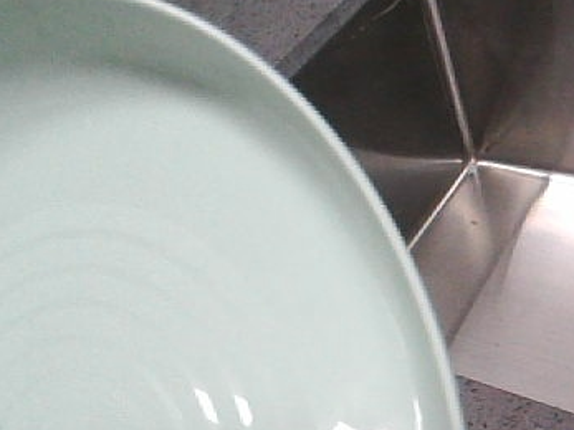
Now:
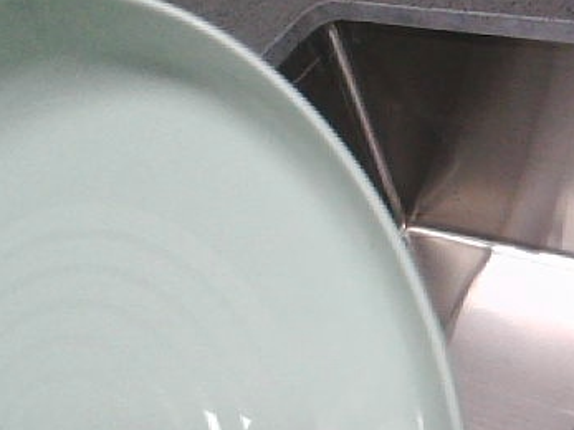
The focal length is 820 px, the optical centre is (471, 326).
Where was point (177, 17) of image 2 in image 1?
moved
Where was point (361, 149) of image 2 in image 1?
[436, 81]
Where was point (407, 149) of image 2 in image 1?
[480, 81]
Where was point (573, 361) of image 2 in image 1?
out of view
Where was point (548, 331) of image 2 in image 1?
out of view
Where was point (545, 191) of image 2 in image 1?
out of view
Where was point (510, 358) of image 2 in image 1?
out of view
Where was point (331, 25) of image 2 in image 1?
out of view
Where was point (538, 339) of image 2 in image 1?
out of view
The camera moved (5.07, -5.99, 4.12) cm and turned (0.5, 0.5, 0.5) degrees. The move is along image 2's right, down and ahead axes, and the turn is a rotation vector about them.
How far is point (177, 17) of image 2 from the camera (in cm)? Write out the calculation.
In image 1: it moved, so can't triangulate
Depth ≈ 16.0 cm
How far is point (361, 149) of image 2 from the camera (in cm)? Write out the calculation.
In image 1: (436, 81)
Lens distortion: small
With the camera's turn undone = (436, 81) rotated by (-0.5, -0.5, -0.5) degrees = (427, 89)
Disparity in x = 427 - 361 = 66 px
Pixels from centre = 427 - 471 = -44 px
Depth = (focal length · move right - pixels from centre · move ahead) / disparity = (820 · 5.07 - (-44) · 4.12) / 66 = (4157.4 - (-181.28)) / 66 = 4338.68 / 66 = 65.7 cm
